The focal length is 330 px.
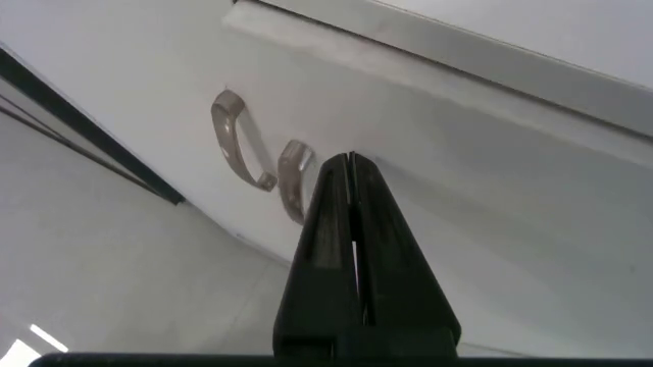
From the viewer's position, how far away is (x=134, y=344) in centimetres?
78.2

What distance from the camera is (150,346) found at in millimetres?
776

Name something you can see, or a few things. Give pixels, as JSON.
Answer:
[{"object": "door panel", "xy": [490, 204]}]
